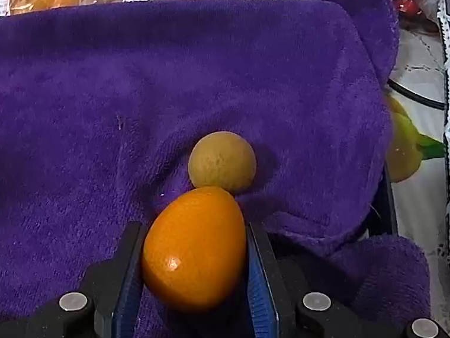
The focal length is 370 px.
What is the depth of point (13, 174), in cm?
17.6
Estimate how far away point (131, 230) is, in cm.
10.9
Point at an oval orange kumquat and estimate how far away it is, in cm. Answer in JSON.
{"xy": [194, 249], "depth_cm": 9.8}
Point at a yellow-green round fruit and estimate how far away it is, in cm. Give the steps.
Location: (222, 162)
Edge pixels: (190, 155), (256, 168)
Size in pixels = √((256 - 190)² + (168 - 155)²) = 67 px
True size ≈ 2.7 cm
Distance from the camera = focal length × true size / size in pixels = 370 × 2.7 / 67 = 14.9 cm
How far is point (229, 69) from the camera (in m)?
0.21
